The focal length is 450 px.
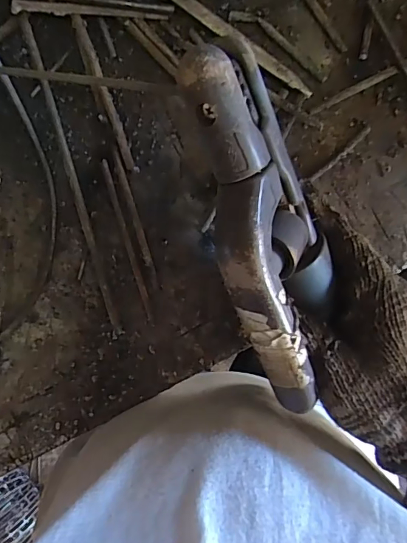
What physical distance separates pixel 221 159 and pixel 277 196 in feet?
0.10

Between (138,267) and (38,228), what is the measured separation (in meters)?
0.08

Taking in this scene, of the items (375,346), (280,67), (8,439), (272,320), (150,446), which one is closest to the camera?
(272,320)

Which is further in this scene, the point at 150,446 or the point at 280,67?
the point at 280,67

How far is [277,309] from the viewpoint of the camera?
0.21m

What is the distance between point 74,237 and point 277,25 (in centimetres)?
20.0

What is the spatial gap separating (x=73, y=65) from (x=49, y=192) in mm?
87

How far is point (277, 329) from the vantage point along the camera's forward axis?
0.704 feet

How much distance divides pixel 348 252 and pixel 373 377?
0.224 feet

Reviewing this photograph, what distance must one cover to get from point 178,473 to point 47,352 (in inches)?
5.67

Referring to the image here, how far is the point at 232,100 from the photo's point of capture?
0.18 metres

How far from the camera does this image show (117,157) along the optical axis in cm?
31.6

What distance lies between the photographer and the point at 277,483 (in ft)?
0.80

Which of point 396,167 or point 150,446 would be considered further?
point 396,167

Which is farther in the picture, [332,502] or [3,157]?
[3,157]

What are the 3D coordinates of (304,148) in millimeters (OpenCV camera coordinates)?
(69, -85, 314)

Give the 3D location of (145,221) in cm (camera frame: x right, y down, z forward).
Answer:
(-4.1, -3.6, 32.2)

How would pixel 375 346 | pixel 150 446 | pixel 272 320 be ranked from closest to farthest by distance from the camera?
pixel 272 320 → pixel 375 346 → pixel 150 446

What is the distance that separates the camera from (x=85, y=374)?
0.33 m

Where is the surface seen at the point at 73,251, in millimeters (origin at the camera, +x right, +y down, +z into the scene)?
(-94, -14, 328)

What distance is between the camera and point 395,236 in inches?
12.57

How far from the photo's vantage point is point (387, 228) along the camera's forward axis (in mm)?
319

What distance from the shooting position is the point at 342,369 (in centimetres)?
23.8
